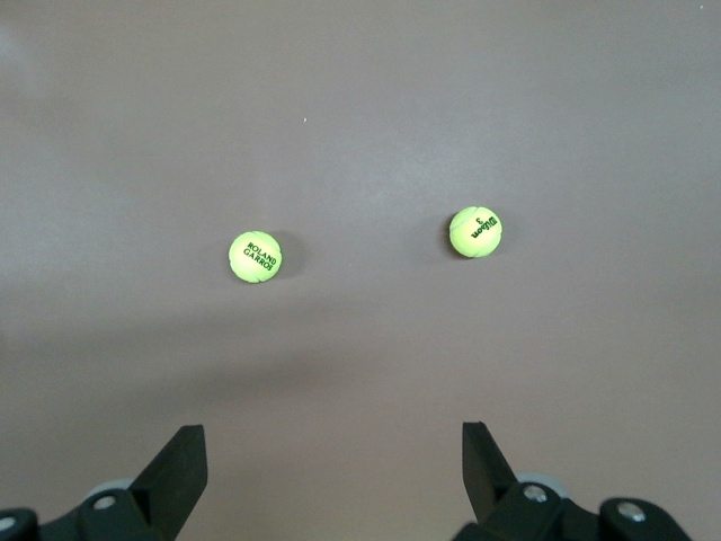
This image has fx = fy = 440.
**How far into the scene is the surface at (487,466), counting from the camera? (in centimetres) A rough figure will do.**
12 centimetres

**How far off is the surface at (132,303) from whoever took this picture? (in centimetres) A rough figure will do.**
61 centimetres

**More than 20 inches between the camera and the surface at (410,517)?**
yes

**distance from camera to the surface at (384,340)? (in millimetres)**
631 millimetres

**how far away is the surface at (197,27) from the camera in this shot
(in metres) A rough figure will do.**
0.58 metres

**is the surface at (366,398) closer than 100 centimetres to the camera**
yes

